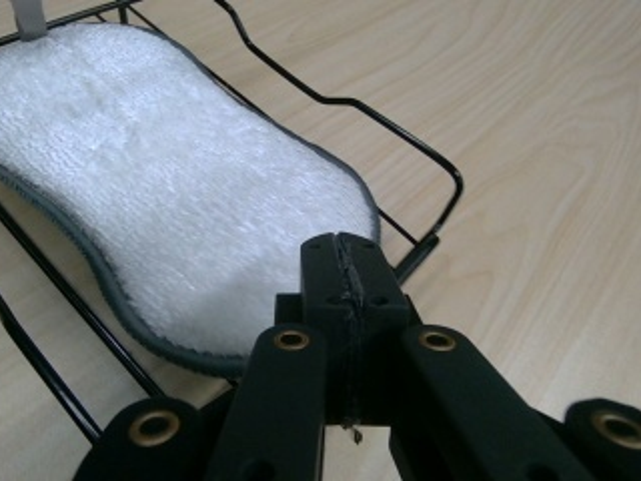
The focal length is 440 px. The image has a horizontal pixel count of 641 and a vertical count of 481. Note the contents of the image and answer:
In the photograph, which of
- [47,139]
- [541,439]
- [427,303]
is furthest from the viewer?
[427,303]

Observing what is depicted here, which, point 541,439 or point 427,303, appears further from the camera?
point 427,303

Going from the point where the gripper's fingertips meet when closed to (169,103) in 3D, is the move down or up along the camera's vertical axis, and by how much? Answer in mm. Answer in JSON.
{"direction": "up", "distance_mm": 60}

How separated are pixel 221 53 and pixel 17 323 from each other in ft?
0.613

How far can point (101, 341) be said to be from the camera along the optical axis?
0.160m

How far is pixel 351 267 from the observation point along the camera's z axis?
0.093 meters

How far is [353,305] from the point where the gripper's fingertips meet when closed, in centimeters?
3.4

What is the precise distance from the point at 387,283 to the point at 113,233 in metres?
0.091

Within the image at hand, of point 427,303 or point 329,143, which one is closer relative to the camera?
point 427,303

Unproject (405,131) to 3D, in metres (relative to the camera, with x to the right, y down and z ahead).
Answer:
(0.050, -0.064, 0.259)

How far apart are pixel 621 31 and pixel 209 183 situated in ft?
1.369

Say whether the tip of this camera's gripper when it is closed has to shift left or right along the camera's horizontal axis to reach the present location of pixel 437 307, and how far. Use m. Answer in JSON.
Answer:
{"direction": "right", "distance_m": 0.050}

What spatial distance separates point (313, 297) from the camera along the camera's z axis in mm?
81

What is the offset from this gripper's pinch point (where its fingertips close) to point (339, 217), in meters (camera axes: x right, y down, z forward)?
(0.003, -0.015, 0.035)

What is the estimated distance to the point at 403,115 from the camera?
0.876 ft

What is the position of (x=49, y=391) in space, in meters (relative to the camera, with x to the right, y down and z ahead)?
(-0.096, 0.054, 0.148)

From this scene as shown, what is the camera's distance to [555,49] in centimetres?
34.8

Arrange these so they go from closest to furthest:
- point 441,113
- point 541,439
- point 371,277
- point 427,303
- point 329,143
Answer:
point 541,439 < point 371,277 < point 427,303 < point 329,143 < point 441,113

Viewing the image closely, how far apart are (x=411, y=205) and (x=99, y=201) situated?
0.152 metres

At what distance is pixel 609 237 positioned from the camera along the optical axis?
252mm

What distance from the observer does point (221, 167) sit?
5.99 inches

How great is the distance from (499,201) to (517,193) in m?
0.015

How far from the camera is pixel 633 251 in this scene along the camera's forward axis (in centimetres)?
25.0

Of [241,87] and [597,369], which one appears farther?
[241,87]

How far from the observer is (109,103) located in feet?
0.516

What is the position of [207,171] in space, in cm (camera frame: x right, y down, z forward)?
(-4.0, -2.4, 15.0)

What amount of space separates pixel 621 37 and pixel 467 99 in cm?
20.3
